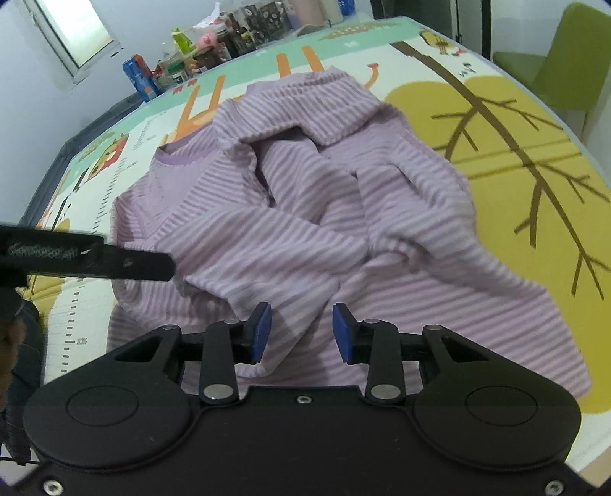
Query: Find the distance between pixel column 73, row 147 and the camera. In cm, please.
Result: Pixel column 73, row 147 sits about 145.8cm away.
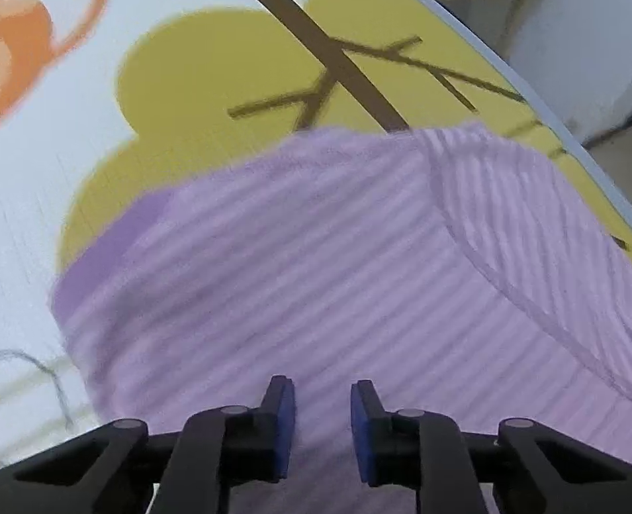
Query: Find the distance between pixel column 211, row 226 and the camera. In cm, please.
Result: Pixel column 211, row 226 sits about 16.2cm away.
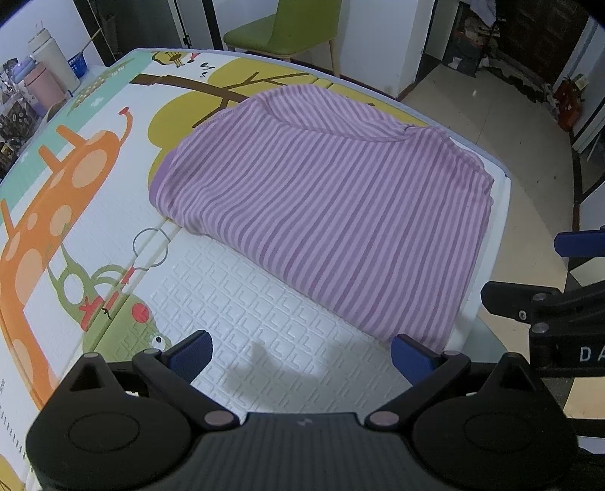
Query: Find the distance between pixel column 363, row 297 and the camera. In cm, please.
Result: Pixel column 363, row 297 sits about 19.4cm away.
